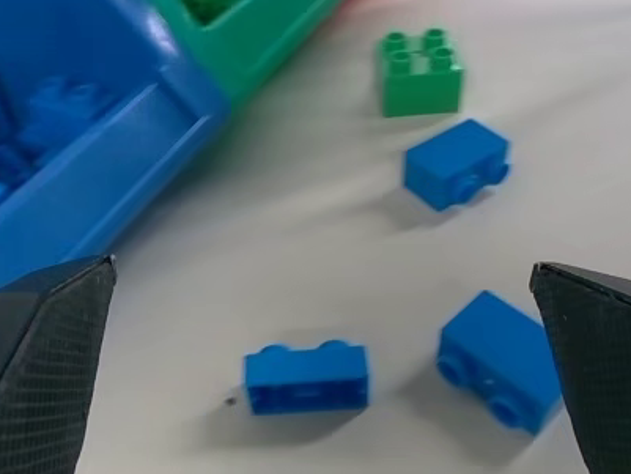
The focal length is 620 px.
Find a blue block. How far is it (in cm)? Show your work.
Pixel: (461, 161)
Endpoints: (410, 190), (505, 140)
Span in the image = sqrt((505 - 410)**2 + (190 - 140)**2) = 107 px
Physical span ~ 3.7 cm
Distance from the camera = focal length * physical span / span in the image = 620 * 3.7 / 107 = 21.4 cm
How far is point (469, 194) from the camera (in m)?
0.214
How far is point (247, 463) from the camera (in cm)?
15.7
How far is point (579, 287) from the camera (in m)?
0.089
